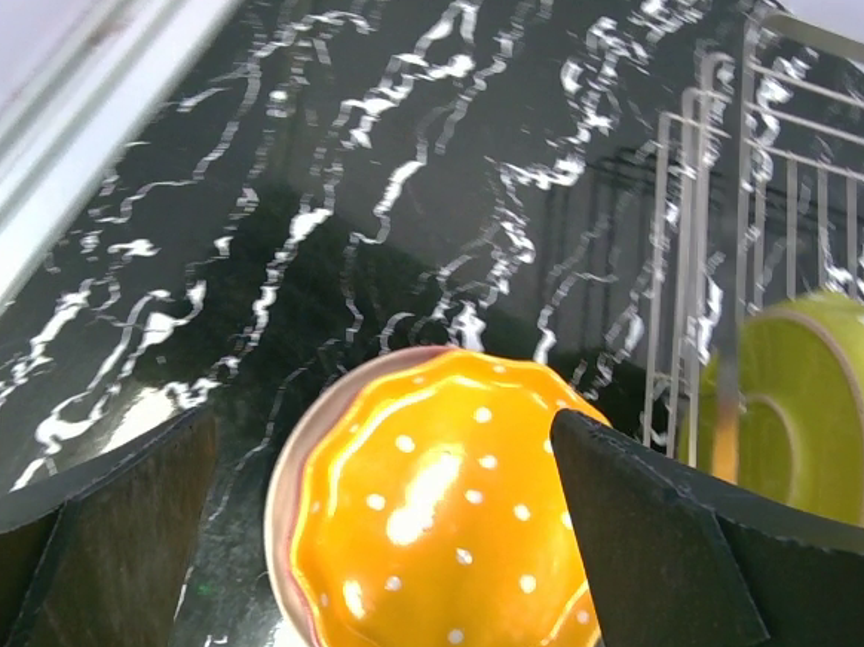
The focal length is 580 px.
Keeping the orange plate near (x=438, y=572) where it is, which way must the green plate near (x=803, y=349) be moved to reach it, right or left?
Left
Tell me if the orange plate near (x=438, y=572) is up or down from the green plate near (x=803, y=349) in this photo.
Down
